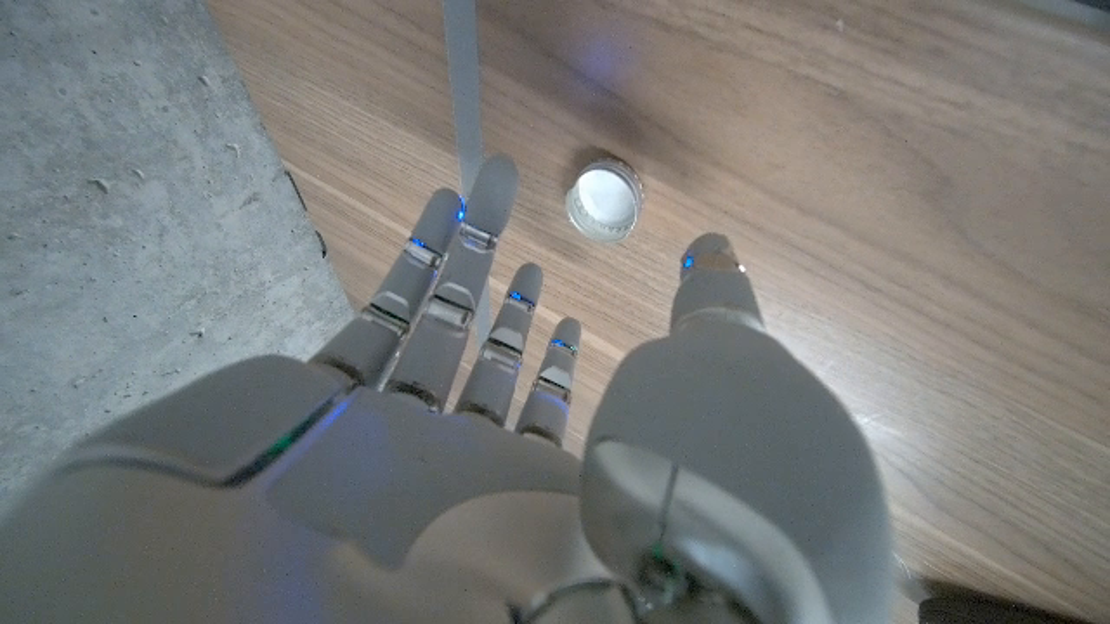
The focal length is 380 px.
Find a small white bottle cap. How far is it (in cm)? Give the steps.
Position in the image: (607, 191)
Edge pixels: (585, 235), (627, 165)
Size in pixels = √((627 − 585)² + (235 − 165)²) = 82 px
Physical size ≈ 4.2 cm
Distance = focal length × physical size ÷ size in pixels = 380 × 4.2 ÷ 82 = 19.5 cm
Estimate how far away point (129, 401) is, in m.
0.338
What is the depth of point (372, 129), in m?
0.262
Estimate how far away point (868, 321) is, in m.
0.175
